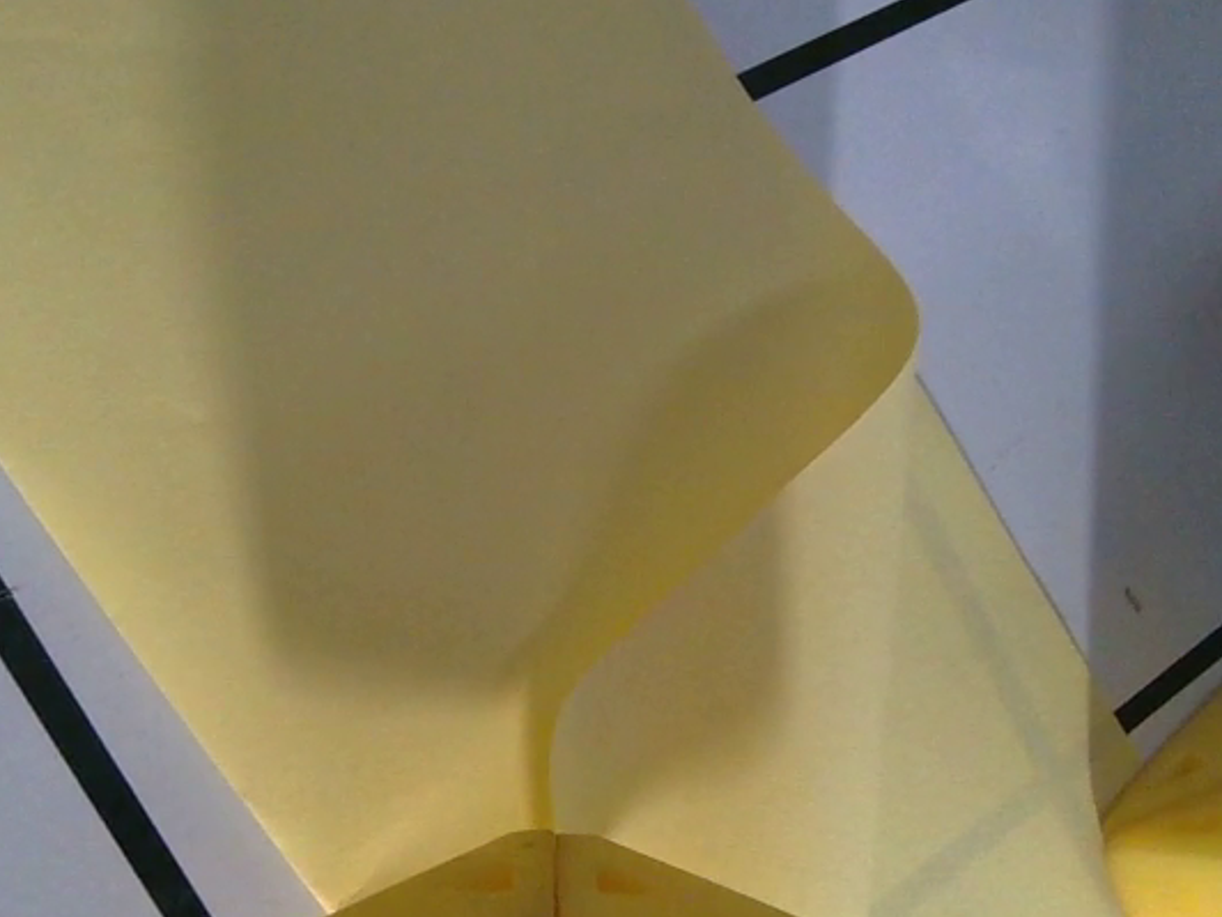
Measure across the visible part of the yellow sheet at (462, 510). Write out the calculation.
Physical span ≈ 10.0 cm
Edge pixels: (184, 713), (851, 228)
Span in the image = sqrt((851 - 184)^2 + (713 - 228)^2) = 825 px
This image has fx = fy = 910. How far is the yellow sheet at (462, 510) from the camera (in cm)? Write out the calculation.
Depth = focal length * physical span / span in the image = 910 * 10.0 / 825 = 11.0 cm
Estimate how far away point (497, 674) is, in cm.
10.3
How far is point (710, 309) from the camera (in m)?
0.112
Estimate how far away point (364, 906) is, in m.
0.075
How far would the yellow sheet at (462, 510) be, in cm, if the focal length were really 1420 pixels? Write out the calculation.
Depth = focal length * physical span / span in the image = 1420 * 10.0 / 825 = 17.2 cm
